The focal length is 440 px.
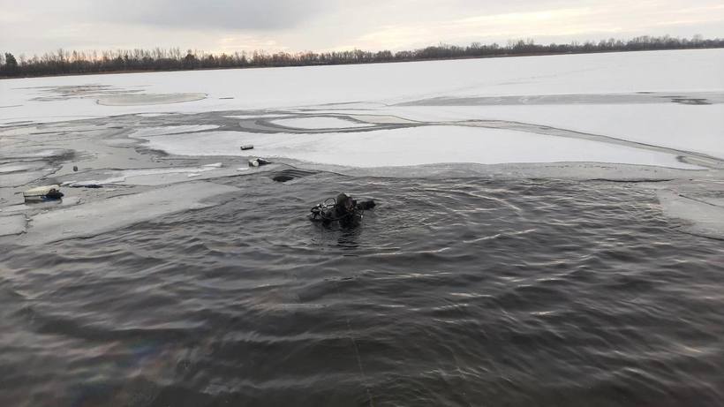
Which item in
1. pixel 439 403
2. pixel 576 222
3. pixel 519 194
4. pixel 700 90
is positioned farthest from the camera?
pixel 700 90

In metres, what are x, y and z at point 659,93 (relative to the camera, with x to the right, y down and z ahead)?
(11.85, -4.39, 17.61)

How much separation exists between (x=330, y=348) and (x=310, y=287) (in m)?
1.08

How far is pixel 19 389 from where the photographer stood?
3254 mm

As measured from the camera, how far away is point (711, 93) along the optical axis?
1692cm

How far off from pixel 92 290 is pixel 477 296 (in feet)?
13.2

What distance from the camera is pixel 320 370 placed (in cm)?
337

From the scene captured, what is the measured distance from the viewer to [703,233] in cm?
559

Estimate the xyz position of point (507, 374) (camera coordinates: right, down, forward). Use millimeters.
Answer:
(1068, 1259, 3254)

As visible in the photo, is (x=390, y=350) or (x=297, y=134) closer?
(x=390, y=350)

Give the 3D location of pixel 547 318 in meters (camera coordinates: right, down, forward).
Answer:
(1.66, 1.02, 3.95)

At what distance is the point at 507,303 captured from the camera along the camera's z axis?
4.23 m

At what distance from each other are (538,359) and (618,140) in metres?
9.00

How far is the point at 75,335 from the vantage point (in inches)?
154

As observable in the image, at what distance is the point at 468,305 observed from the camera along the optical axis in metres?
4.19

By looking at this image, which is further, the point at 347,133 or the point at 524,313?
the point at 347,133

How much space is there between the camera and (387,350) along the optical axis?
3594 millimetres

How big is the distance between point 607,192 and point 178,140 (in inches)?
444

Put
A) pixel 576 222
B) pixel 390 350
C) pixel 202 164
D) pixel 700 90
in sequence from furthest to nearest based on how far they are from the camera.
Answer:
pixel 700 90 → pixel 202 164 → pixel 576 222 → pixel 390 350

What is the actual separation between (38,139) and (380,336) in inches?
596

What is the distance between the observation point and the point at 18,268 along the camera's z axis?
5.18 meters

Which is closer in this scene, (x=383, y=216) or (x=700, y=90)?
(x=383, y=216)

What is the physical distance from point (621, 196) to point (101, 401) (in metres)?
7.29
